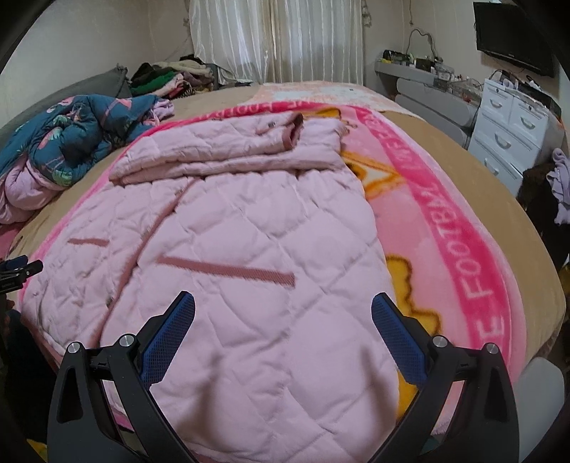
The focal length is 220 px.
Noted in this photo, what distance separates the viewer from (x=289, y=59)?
6.627 ft

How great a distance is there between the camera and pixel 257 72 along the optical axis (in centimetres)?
212.7

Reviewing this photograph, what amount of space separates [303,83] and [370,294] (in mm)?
1667

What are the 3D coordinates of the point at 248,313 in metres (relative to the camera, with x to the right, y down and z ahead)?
(-0.026, 0.060, 0.158)

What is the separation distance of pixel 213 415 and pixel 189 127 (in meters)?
0.50

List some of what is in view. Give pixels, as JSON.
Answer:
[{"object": "white curtains", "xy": [278, 38]}, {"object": "crumpled navy floral comforter", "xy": [67, 142]}]

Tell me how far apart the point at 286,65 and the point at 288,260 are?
2.79 meters

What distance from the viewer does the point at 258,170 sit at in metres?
0.33

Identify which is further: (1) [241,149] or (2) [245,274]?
(1) [241,149]

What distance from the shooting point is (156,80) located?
4.851 feet

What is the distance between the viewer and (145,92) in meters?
1.51

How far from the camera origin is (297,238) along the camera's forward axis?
217 millimetres

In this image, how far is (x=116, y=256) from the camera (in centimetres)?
21.1

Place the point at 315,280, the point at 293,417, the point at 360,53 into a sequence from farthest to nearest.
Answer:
the point at 360,53
the point at 315,280
the point at 293,417

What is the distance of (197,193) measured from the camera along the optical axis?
0.30 metres

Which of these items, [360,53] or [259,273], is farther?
[360,53]

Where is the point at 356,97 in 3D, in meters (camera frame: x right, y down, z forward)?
(0.366, -0.683, 0.899)

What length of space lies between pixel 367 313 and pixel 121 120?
1.09m
